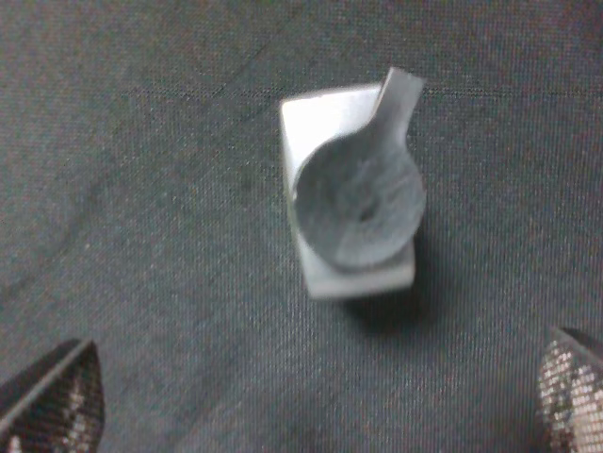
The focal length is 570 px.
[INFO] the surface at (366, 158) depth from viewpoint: 135 mm.
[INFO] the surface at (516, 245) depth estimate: 274 mm.
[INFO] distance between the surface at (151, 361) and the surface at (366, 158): 186 mm.
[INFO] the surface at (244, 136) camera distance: 269 mm.
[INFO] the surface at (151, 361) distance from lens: 277 mm.
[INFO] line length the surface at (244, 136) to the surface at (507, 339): 158 mm.
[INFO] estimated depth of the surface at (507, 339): 277 mm.
